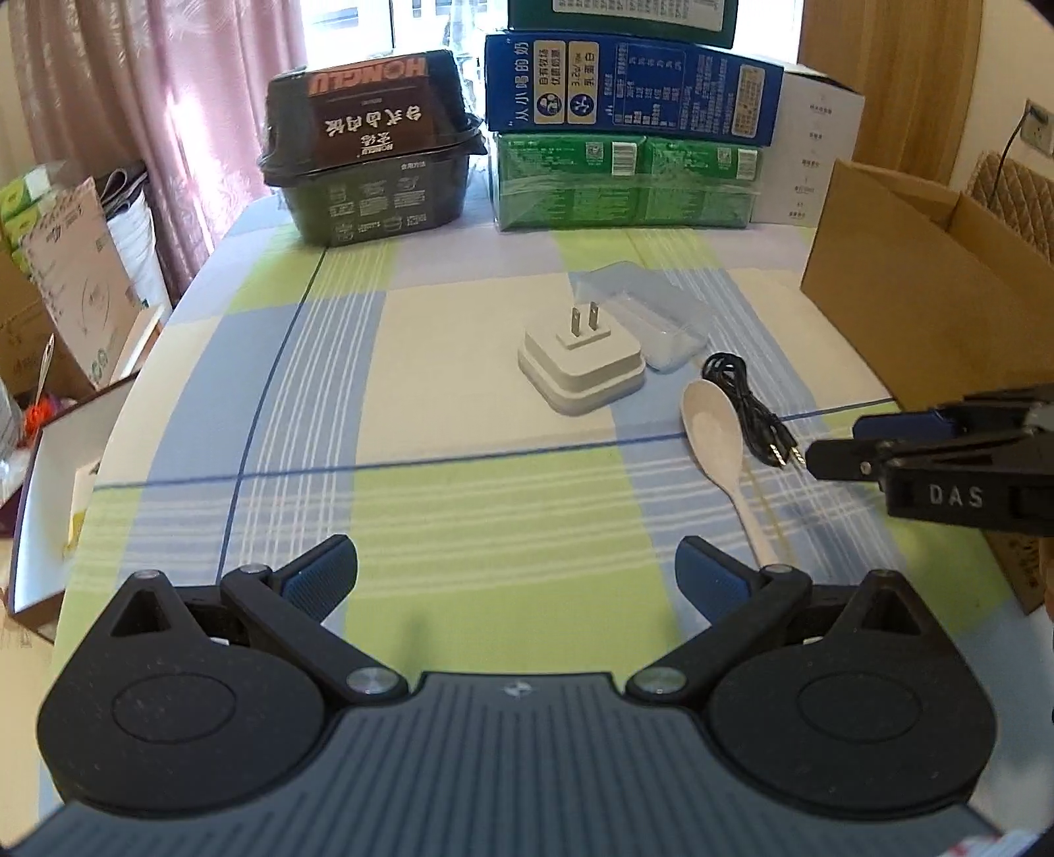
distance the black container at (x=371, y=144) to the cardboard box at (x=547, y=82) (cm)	14.9
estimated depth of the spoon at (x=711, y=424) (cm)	25.5
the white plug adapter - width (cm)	6.4
